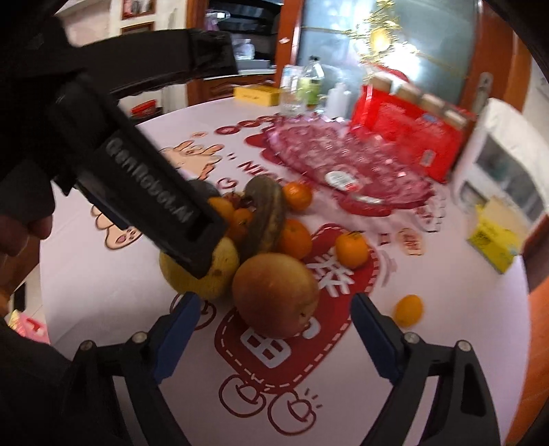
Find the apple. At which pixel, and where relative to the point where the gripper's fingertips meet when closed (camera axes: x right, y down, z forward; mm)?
(275, 295), offset (-1, 3, 8)

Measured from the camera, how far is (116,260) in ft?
0.655

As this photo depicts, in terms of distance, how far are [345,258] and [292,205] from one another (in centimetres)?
9.4

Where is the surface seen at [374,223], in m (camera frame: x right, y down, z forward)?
(0.143, -0.018, 0.278)

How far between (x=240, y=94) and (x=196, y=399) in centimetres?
83.0

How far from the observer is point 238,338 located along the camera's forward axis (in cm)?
16.8

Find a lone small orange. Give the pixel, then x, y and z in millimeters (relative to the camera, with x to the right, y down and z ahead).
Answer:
(408,310), at (133, 74, 168)

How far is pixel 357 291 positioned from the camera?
0.208 meters

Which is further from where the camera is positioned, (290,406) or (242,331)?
(242,331)

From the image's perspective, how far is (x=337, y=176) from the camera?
0.337 m

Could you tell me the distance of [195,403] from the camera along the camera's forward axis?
0.123 meters

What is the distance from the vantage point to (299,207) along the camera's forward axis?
0.259 meters

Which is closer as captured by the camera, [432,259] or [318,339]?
[318,339]

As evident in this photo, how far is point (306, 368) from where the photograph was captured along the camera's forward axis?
0.154 metres

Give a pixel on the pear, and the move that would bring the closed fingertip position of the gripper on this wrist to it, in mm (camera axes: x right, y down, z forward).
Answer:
[220, 271], offset (-44, -9, 27)

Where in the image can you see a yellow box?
(494, 237)

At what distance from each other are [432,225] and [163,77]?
403mm

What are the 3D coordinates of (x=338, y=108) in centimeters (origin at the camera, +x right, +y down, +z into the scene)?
(18.6, -37.6, 51.5)

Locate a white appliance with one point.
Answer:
(504,161)

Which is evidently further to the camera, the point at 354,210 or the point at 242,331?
the point at 354,210

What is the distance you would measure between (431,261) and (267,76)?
191.2 cm

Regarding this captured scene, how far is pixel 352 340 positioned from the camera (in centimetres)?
17.2
